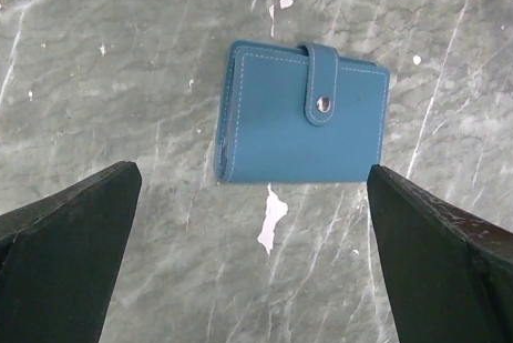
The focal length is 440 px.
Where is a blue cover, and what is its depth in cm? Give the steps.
Position in the image: (304, 108)
Edges: (299, 181), (305, 45)
Span in pixels = sqrt((305 - 299)^2 + (181 - 45)^2) = 136 px
Real span ≈ 7.8 cm
Distance = focal length * real span / span in pixels = 440 * 7.8 / 136 = 25.2 cm
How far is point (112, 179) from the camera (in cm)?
13.2
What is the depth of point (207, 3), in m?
0.231
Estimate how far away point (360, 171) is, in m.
0.270
